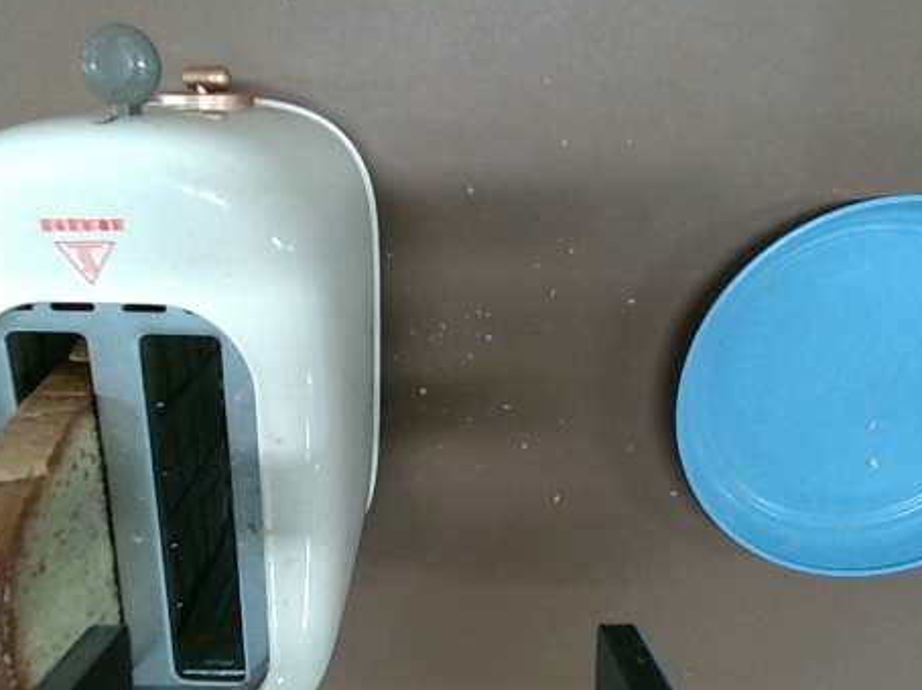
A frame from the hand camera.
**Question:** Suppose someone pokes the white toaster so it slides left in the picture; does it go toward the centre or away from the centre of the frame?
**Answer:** away from the centre

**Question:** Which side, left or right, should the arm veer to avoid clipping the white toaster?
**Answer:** right

